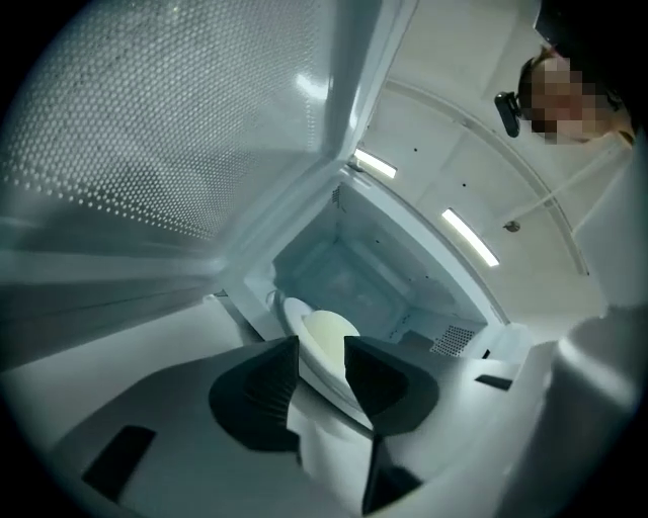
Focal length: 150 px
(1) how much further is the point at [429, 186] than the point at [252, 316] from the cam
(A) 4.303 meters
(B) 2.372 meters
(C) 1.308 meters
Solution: (B) 2.372 meters
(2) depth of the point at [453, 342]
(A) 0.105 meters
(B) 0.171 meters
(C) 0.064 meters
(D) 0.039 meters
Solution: (B) 0.171 meters
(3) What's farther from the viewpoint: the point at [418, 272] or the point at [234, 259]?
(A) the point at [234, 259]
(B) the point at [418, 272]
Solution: (B) the point at [418, 272]
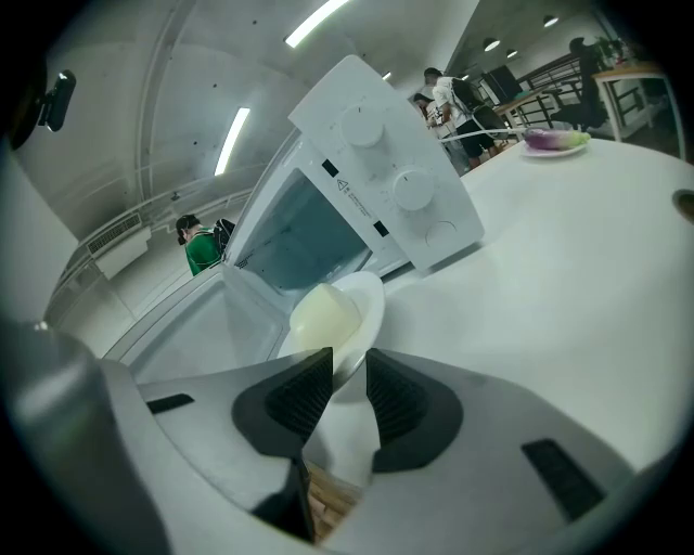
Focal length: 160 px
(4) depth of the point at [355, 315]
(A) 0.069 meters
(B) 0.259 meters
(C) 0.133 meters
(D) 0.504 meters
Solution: (C) 0.133 meters
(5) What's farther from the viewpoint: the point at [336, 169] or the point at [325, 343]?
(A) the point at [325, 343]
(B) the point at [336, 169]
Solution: (B) the point at [336, 169]
